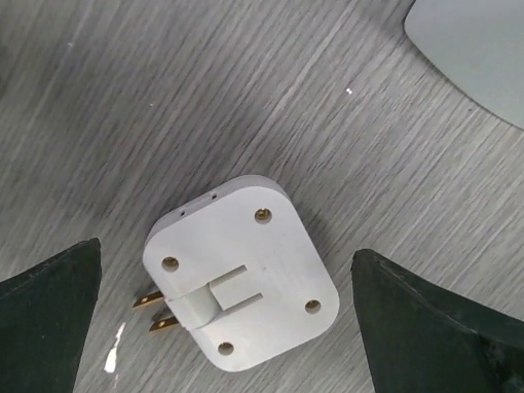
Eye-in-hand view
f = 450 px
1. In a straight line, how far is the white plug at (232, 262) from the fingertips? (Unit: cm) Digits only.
0.6
